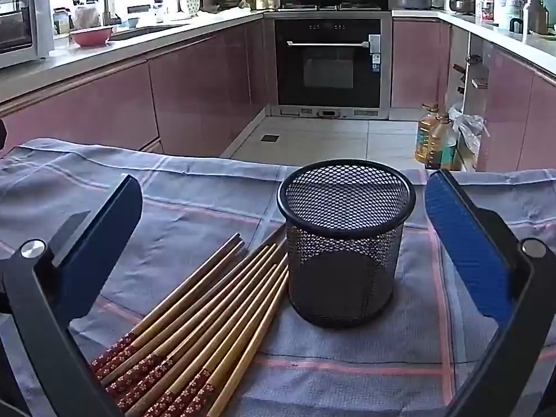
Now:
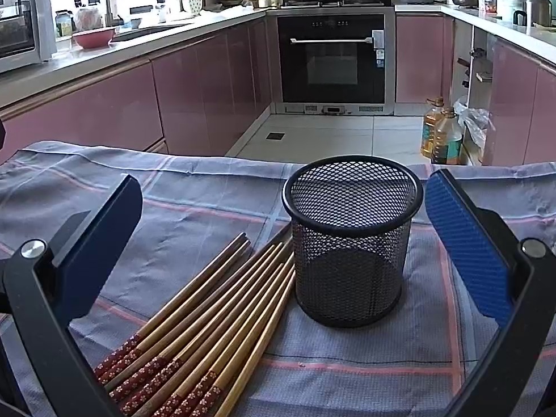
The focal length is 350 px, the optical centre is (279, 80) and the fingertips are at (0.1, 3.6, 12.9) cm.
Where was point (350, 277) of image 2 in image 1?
[342, 279]
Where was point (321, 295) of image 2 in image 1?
[313, 296]
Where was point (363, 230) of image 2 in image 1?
[356, 232]
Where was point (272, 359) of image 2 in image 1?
[265, 358]
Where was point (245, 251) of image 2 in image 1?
[239, 252]
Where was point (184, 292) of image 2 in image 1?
[178, 291]
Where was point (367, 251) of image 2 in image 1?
[359, 254]
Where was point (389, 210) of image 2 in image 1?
[382, 213]
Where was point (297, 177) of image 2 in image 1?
[292, 179]
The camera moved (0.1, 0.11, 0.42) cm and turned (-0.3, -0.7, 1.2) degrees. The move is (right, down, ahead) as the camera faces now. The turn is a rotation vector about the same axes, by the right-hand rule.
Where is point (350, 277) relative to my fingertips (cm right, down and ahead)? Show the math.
Same point in image 1: (342, 279)
Lens distortion: too large to triangulate
Depth ≈ 18.7 cm
Right of the camera ≈ 4.3 cm
Down from the camera ≈ 12.1 cm
From the fingertips = (right, down, depth) - fingertips = (4.3, 12.1, 18.7) - (0.1, 3.6, 12.9) = (4.2, 8.5, 5.8) cm
Between the fingers? no
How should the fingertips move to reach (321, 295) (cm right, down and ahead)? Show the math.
Same point in image 1: (313, 296)
Lens distortion: too large to triangulate
Depth ≈ 20.0 cm
Right of the camera ≈ 2.8 cm
Down from the camera ≈ 14.4 cm
From the fingertips = (right, down, depth) - fingertips = (2.8, 14.4, 20.0) - (0.1, 3.6, 12.9) = (2.7, 10.8, 7.1) cm
Between the fingers? no
